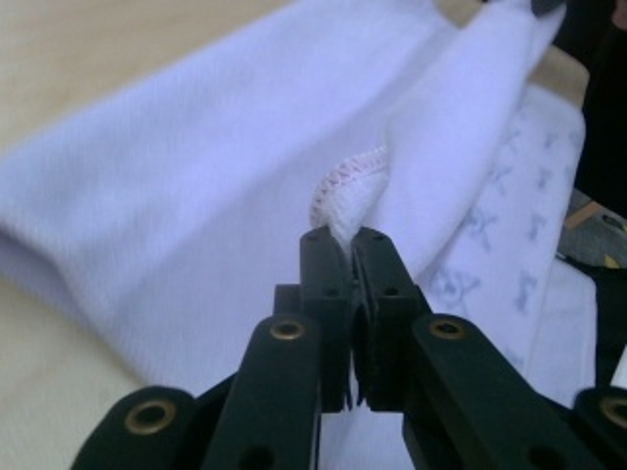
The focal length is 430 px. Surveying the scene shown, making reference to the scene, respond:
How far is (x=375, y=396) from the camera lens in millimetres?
80

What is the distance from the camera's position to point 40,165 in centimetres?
16.3

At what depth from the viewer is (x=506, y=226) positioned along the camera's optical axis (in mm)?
251

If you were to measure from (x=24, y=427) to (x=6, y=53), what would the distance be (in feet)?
0.577

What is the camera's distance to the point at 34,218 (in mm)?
152

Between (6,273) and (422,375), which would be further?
(6,273)

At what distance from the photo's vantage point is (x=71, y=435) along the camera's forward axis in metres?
0.124

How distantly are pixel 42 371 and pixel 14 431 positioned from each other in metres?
0.018

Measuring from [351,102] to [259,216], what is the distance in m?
0.114

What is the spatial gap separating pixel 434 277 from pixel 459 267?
0.019m

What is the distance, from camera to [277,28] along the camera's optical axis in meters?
0.278

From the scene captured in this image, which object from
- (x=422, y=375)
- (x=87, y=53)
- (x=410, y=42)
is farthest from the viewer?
(x=410, y=42)

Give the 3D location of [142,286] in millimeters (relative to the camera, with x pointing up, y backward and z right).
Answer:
(-20, -159, -65)

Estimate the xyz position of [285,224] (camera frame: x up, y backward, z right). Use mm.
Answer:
(5, -205, -14)

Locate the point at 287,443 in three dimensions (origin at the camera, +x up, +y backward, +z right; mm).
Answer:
(-24, -49, -3)

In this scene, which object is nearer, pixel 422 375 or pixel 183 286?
pixel 422 375

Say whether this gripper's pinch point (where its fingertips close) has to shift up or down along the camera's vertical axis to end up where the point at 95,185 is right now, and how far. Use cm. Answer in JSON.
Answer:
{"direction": "up", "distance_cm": 2.8}

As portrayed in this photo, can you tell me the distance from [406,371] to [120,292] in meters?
0.116

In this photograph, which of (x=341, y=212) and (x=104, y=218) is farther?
(x=104, y=218)

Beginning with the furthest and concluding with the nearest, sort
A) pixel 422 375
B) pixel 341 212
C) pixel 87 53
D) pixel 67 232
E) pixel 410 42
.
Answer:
pixel 410 42 → pixel 87 53 → pixel 67 232 → pixel 341 212 → pixel 422 375

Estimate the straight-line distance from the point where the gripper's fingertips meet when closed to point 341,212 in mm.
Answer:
15

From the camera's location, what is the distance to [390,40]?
0.328 m

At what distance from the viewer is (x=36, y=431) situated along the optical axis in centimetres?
12.2

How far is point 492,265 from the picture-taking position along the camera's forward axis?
0.761 feet

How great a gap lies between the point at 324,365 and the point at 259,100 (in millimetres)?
196

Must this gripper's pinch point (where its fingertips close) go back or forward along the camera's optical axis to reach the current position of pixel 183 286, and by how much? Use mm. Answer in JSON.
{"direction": "forward", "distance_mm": 54}

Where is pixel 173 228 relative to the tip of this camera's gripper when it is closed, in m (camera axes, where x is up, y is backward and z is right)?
(0.010, -0.063, -0.065)
